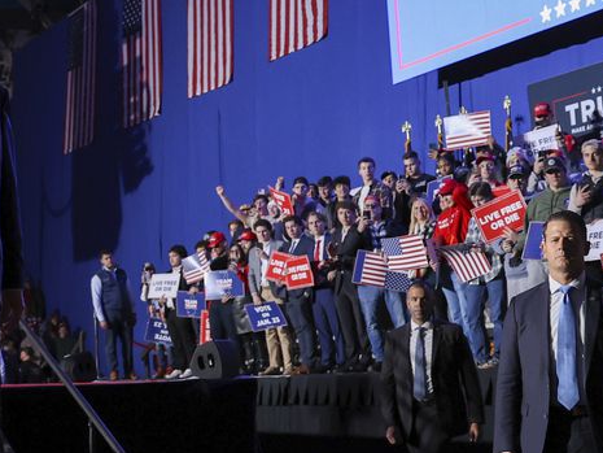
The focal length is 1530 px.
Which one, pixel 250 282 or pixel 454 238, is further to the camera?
pixel 250 282

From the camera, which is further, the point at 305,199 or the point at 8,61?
the point at 8,61

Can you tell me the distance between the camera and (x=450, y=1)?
1424cm

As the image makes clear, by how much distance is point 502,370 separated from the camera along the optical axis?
5.23m

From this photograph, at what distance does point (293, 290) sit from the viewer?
48.1 feet

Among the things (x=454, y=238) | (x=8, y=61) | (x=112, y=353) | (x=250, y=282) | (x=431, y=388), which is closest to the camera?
(x=431, y=388)

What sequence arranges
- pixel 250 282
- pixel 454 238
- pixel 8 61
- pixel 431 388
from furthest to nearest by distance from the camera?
pixel 8 61, pixel 250 282, pixel 454 238, pixel 431 388

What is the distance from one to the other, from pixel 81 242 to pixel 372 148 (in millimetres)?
9760

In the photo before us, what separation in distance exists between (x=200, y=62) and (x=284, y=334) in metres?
7.29

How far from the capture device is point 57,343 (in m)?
21.3

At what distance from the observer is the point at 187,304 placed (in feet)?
52.9

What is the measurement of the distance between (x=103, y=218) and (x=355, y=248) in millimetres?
11505

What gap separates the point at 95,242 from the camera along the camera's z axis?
25084mm

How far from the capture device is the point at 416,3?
14.9 m

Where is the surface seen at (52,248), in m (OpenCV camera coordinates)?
(-4.43, 0.39, 27.11)

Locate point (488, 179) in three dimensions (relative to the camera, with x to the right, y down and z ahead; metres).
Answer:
(1.48, -0.37, 12.20)

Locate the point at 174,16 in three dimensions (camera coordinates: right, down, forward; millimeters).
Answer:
(-1851, -3059, 22107)

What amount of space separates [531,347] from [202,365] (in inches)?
309

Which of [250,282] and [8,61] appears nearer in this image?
[250,282]

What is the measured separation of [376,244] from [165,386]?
15.9 feet

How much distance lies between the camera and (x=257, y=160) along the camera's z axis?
1973cm

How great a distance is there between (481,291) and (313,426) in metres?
1.83

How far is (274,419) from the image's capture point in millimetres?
13900
